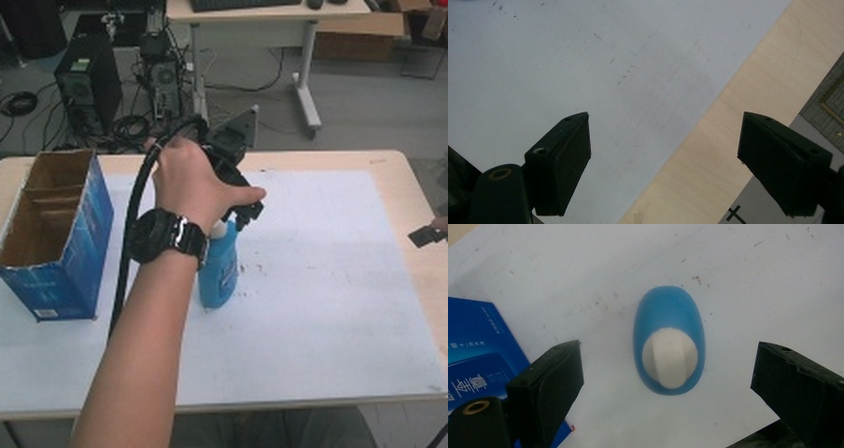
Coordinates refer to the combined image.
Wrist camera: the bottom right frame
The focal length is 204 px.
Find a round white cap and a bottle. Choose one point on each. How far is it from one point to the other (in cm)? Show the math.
Round white cap: at (669, 357), depth ≈ 11.1 cm
Bottle: at (668, 318), depth ≈ 13.5 cm
Offset in the image plane ≈ 2.4 cm
Depth offset = 13.5 − 11.1 = 2.4 cm
Distance = √(offset in the image plane² + depth offset²) = √(2.4² + 2.4²) = 3.4 cm
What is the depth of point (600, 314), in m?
0.31
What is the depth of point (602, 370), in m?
0.32
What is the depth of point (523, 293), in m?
0.32
